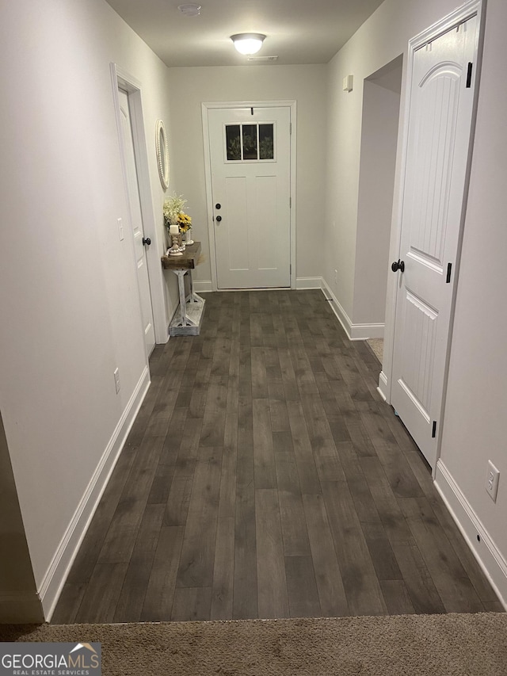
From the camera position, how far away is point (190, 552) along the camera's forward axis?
7.01 feet

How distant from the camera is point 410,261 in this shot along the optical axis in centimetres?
285

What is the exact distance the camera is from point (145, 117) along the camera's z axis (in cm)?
405

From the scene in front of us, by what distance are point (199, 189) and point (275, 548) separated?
4.59 metres

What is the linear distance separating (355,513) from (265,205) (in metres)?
4.32

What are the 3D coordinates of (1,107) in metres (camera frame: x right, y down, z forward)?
(-0.82, -0.75, 1.63)

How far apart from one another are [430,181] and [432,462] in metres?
1.42

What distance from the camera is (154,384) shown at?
12.4 feet

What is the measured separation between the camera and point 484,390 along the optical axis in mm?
1992

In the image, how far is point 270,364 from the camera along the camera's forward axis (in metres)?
4.05

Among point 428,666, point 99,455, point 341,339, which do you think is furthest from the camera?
point 341,339

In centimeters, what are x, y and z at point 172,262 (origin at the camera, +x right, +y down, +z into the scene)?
(-73, -68, 452)

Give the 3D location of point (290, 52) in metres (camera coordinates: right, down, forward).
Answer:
(0.35, -2.72, 4.80)

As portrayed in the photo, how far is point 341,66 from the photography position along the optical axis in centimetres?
469

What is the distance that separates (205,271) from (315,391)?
3.07 m

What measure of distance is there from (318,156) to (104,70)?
3.32m

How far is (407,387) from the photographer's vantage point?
2.99 m

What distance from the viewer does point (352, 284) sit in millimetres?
4539

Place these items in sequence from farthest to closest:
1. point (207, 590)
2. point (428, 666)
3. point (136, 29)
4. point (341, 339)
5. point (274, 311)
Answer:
1. point (274, 311)
2. point (341, 339)
3. point (136, 29)
4. point (207, 590)
5. point (428, 666)

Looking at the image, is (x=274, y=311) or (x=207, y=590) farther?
(x=274, y=311)

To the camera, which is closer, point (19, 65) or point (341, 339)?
point (19, 65)

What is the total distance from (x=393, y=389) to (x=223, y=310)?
2652 mm

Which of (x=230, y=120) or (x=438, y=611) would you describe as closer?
(x=438, y=611)
